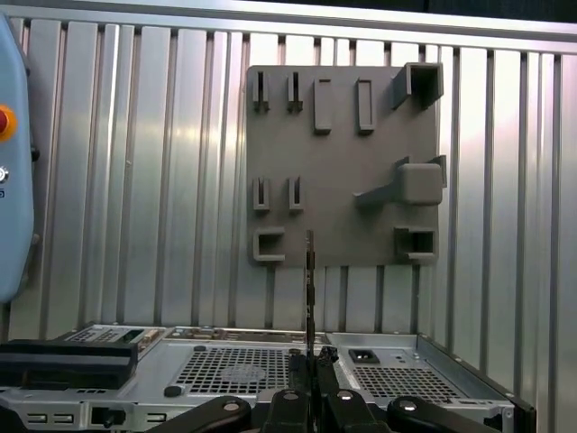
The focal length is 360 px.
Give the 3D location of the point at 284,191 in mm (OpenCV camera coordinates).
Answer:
(-3, -32, 381)

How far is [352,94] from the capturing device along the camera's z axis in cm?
38.8

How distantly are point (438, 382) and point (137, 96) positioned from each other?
40.6cm

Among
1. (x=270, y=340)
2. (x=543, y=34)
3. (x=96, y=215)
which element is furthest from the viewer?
(x=543, y=34)

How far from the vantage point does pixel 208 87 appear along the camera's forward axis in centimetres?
39.0

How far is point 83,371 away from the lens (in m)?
0.231

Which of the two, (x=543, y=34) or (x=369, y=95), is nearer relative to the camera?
(x=369, y=95)

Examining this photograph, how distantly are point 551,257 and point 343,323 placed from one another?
0.246 metres

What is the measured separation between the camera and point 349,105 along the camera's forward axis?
1.271 feet

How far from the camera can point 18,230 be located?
338 millimetres

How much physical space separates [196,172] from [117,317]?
0.176 m

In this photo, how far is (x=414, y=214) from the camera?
386mm

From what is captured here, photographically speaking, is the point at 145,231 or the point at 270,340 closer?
the point at 270,340

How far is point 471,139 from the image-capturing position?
399 millimetres

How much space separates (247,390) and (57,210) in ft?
0.947

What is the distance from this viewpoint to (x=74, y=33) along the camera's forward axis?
1.262 feet

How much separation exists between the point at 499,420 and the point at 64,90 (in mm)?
487

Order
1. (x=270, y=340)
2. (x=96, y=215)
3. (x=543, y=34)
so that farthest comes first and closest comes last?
(x=543, y=34) > (x=96, y=215) > (x=270, y=340)

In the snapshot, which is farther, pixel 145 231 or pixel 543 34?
pixel 543 34

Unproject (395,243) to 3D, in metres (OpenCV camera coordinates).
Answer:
(0.116, 0.023, 0.383)

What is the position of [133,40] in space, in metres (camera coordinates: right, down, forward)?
(-0.168, -0.199, 0.388)

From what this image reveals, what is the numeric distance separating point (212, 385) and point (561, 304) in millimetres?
391

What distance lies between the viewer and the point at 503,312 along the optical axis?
1.289 feet
